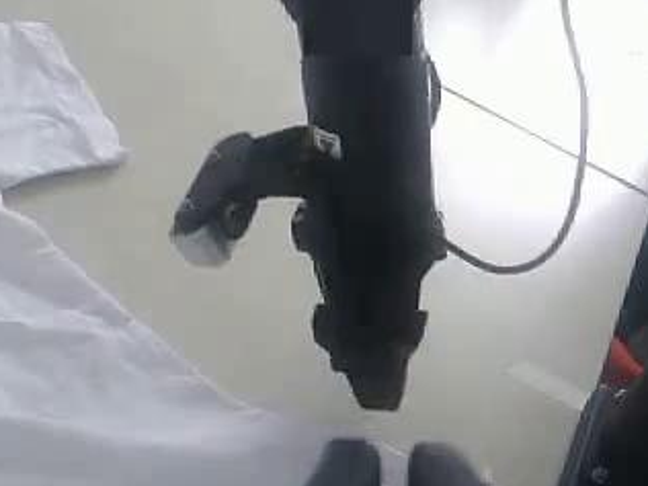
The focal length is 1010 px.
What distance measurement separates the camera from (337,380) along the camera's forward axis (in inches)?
22.32

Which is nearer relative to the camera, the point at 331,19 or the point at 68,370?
the point at 331,19

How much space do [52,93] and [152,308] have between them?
200 millimetres

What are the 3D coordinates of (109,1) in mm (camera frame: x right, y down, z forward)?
(-165, -188, 815)

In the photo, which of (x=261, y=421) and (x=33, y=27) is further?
(x=33, y=27)

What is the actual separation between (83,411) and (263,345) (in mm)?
110

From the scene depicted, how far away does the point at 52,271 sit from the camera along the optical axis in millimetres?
569

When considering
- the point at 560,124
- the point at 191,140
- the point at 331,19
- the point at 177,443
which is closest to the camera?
the point at 331,19

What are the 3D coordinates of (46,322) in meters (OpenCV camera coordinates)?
(-0.143, 0.042, 0.539)

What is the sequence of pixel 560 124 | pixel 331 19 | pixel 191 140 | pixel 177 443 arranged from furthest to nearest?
pixel 560 124 > pixel 191 140 > pixel 177 443 > pixel 331 19

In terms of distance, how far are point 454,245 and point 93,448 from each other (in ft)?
0.98

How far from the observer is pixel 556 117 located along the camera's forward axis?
893mm

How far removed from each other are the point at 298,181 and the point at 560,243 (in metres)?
0.36

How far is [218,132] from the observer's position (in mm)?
720

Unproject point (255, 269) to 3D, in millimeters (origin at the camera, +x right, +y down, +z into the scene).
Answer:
(-42, 16, 620)

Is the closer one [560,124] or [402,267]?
[402,267]

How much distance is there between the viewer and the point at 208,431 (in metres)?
0.52

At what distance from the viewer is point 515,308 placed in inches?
26.17

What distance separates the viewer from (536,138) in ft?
2.80

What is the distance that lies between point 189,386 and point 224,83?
308 mm

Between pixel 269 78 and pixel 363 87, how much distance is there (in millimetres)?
397

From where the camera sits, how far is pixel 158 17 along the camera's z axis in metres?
0.82

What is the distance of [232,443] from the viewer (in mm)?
513
